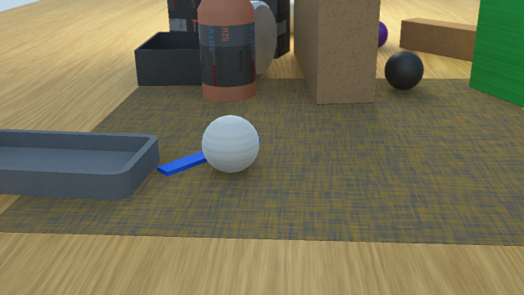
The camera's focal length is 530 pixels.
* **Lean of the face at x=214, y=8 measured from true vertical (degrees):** 29°
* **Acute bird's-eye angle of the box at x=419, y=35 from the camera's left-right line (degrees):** 54°
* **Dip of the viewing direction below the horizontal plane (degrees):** 22°
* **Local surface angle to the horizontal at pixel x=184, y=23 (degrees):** 90°
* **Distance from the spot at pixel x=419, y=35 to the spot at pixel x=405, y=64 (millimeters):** 212 millimetres
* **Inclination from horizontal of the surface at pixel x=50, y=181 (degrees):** 90°
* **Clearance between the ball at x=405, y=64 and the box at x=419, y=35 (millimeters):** 143 millimetres
